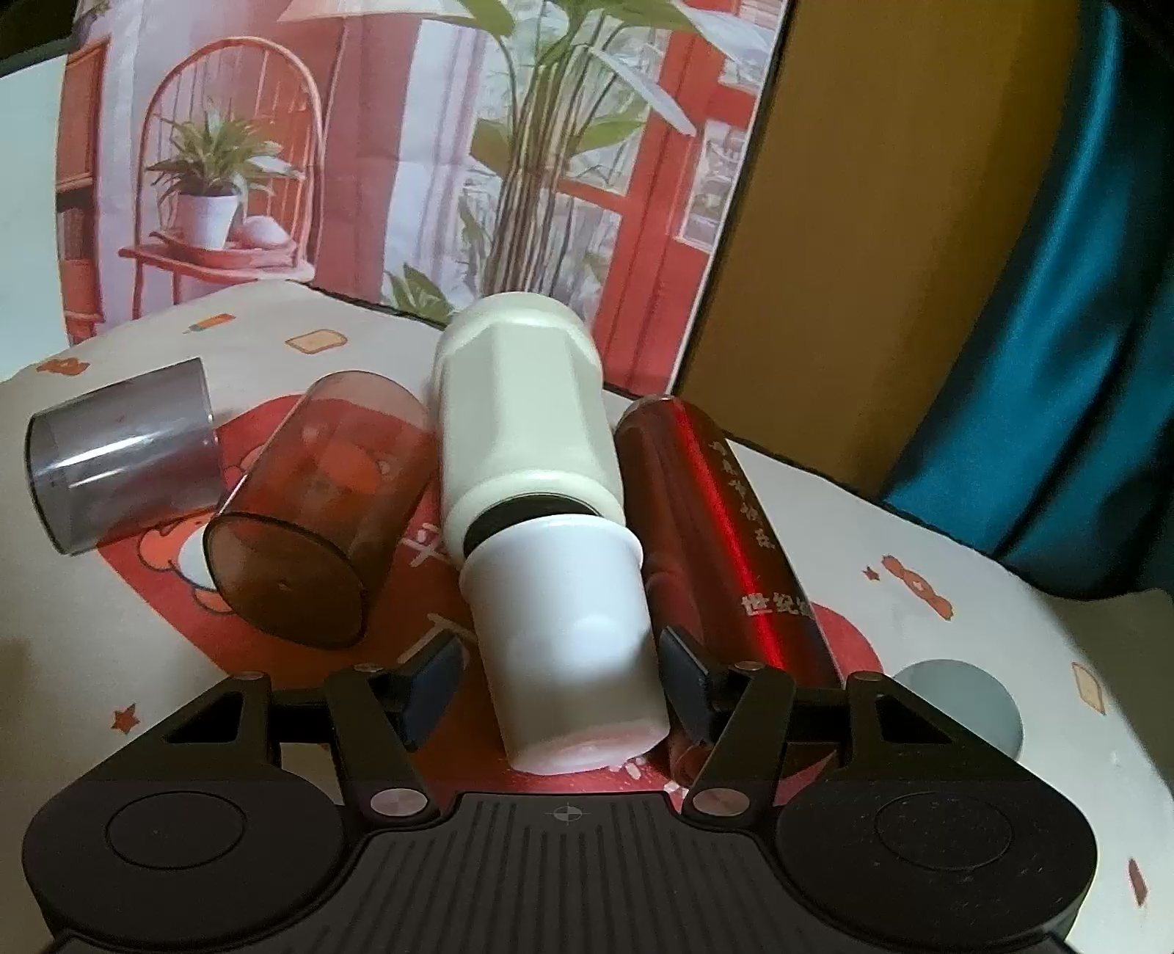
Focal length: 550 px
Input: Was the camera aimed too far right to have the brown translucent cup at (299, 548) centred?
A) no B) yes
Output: B
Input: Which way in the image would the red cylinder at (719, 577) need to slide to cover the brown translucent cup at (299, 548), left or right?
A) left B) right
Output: A
